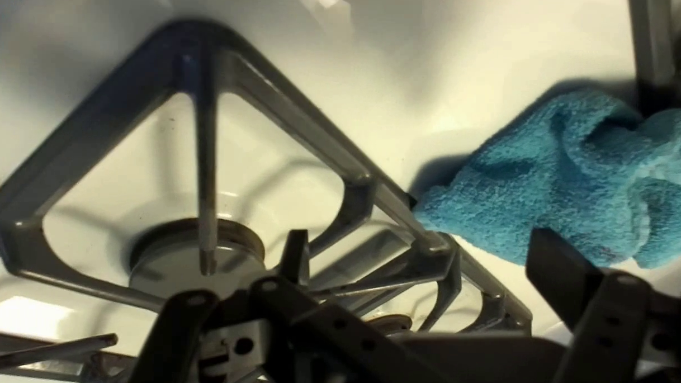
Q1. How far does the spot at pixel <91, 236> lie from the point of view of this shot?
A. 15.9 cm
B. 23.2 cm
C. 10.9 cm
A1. B

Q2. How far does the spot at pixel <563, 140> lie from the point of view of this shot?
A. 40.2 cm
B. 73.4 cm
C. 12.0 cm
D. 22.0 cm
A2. D

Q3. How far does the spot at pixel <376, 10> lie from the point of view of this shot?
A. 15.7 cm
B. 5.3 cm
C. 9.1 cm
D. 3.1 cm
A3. A

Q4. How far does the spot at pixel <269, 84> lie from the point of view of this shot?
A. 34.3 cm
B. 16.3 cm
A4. B

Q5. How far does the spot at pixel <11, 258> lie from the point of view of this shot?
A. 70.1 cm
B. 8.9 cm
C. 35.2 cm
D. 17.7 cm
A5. D

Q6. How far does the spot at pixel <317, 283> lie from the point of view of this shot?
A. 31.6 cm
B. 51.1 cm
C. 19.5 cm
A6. A

